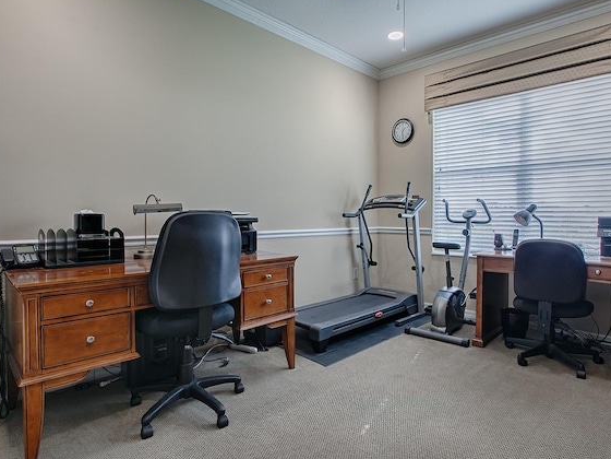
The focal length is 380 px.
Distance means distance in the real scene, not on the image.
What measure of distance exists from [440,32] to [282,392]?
3574 millimetres

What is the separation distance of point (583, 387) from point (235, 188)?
291 cm

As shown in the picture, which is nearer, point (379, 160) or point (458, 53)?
point (458, 53)

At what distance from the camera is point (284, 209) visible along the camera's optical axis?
378cm

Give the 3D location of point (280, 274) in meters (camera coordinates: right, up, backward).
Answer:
(-0.17, -0.32, -2.69)

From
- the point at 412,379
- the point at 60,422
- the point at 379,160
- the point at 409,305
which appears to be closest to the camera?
the point at 60,422

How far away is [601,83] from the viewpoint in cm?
317

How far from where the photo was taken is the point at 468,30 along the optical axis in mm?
3721

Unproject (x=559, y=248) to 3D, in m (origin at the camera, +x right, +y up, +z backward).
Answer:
(1.77, -0.13, -2.61)

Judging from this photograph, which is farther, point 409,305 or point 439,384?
point 409,305

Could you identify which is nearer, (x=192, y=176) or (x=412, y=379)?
(x=412, y=379)

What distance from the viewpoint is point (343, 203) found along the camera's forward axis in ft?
14.4

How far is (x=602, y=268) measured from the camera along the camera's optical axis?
2.58 meters

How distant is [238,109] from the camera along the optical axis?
3.38 metres

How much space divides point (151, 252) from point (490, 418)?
2252 mm

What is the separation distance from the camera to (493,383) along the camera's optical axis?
2461 mm

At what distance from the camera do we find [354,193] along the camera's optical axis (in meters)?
4.52

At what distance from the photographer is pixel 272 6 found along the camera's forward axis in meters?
3.34

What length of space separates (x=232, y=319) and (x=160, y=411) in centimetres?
62

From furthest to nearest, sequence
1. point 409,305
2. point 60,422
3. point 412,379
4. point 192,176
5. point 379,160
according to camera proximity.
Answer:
point 379,160, point 409,305, point 192,176, point 412,379, point 60,422

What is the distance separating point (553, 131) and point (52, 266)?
13.2ft

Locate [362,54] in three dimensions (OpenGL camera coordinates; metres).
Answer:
(0.64, 1.96, -4.30)

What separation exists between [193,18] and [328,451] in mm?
3145
